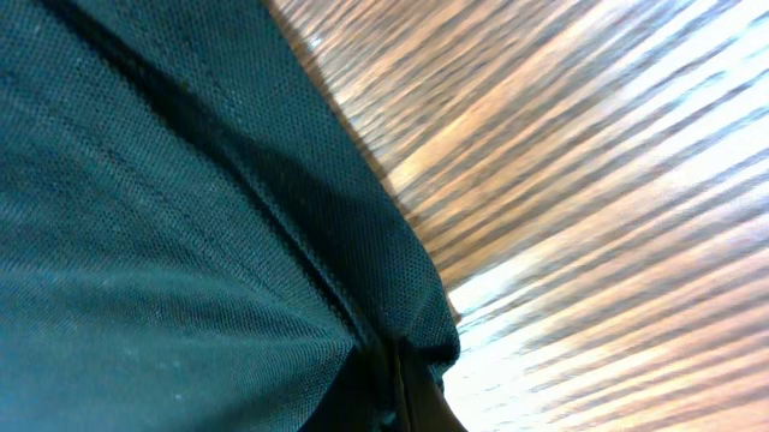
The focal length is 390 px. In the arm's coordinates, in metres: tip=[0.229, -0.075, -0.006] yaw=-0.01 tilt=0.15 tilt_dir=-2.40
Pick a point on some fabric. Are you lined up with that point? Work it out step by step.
Fabric: at (218, 265)
Where the gripper would land: (382, 340)
Gap right in the image ≈ -0.038 m
Gap up in the image ≈ 0.023 m
Image right, in the arm's axes = (cos(yaw), sin(yaw)) = (cos(-0.01), sin(-0.01)) = (1.000, -0.010)
Image up, in the arm's axes = (-sin(yaw), cos(yaw)) = (0.010, 1.000)
Move = gap right * image right + gap up * image up = -0.038 * (1.000, -0.010) + 0.023 * (0.010, 1.000) = (-0.038, 0.023) m
New position = tip + move = (0.229, -0.075) + (-0.038, 0.023) = (0.191, -0.052) m
Distance to move = sqrt((-0.038)^2 + 0.023^2) = 0.044 m
Lined up (within 0.02 m)? 0.044 >= 0.02, so no
